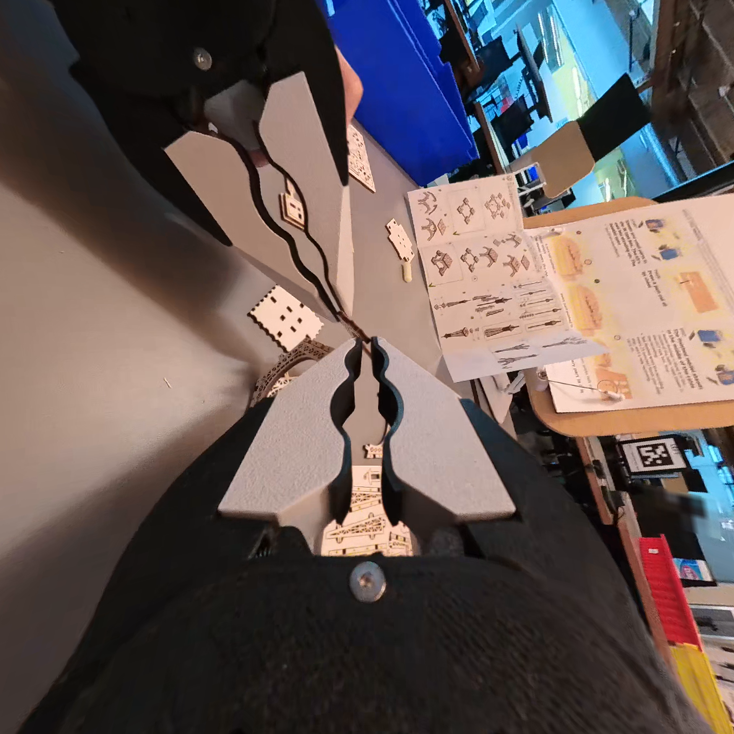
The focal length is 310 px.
Operator: camera to point column 674, row 13 distance pls
[m] Roughly is fine. Just the number.
Robot: 4.26
Operator: Checking: how far is point column 614, row 513 from my camera right now? [m] Roughly is fine. Just the number.
Robot: 1.37
Operator: Depth-wise, which is further back, point column 455, row 47 or point column 255, row 408?
Robot: point column 455, row 47
Operator: what is distance of point column 726, row 255 to the camera
[m] Roughly is fine. Just the number.
Robot: 0.40
Operator: How far apart are point column 726, row 255 and point column 455, row 47 in real space, point to point? [m] Roughly is fine. Just the number.
Robot: 3.42
Operator: the depth at point column 438, row 168? [m] Roughly is fine. Just the number.
Robot: 0.51
Operator: Looking at this photo, what's the depth of point column 699, row 252? [m] Roughly is fine. Just the number.
Robot: 0.41
